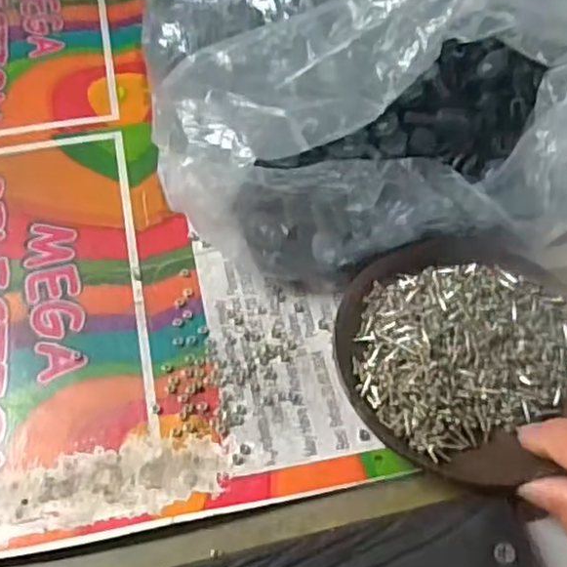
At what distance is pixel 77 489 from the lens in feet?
0.897

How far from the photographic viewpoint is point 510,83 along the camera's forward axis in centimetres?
39.6

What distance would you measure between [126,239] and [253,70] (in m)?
0.115

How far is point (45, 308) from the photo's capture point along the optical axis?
1.064ft

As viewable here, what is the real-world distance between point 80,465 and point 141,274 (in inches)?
3.86

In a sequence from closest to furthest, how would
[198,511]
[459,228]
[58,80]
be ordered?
[198,511], [459,228], [58,80]

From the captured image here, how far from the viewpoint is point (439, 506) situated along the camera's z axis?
0.874 feet

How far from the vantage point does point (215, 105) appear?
0.334 meters

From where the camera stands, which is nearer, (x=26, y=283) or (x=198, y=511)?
(x=198, y=511)

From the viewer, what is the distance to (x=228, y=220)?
1.046 ft

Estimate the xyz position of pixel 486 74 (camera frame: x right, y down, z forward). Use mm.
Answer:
(114, -118, 397)

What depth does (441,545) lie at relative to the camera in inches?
10.12

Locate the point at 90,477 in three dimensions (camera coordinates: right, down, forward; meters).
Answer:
(-0.078, 0.078, 0.276)

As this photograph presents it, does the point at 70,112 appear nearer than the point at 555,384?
No

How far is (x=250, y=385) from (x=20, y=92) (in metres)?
0.237

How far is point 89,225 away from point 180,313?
0.073 m

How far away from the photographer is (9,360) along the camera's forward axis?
30.9cm

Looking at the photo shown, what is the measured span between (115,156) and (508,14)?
0.219m

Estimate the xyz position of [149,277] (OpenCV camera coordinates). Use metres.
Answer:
(-0.065, -0.003, 0.337)

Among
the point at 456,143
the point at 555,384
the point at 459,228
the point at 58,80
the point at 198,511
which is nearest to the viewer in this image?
the point at 198,511

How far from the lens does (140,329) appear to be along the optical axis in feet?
1.045

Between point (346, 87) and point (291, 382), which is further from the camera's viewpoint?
point (346, 87)

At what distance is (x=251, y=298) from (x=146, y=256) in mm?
58
